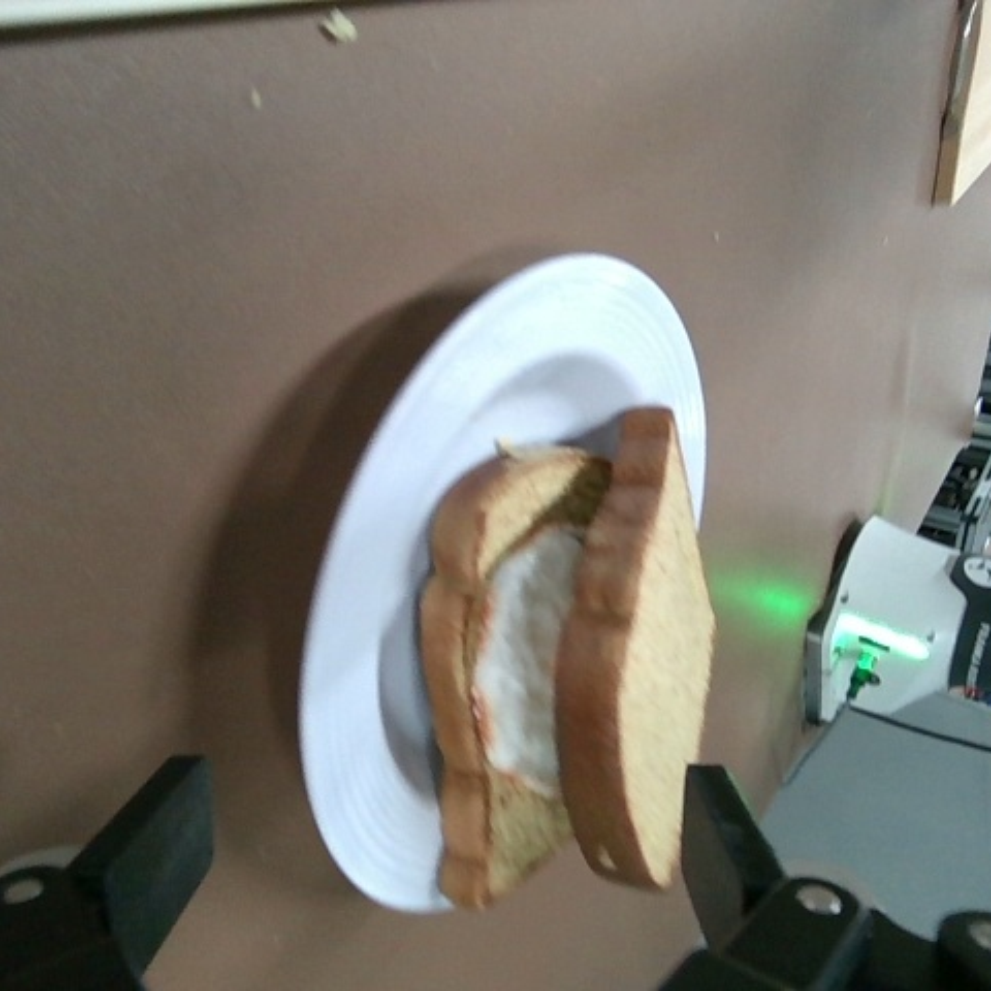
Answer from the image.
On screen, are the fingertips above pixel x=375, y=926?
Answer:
Yes.
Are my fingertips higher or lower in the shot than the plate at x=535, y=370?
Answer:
The fingertips are lower in the shot.
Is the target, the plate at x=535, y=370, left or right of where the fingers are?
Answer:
right
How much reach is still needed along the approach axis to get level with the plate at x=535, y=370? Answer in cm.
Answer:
That'd be 9.5 cm.
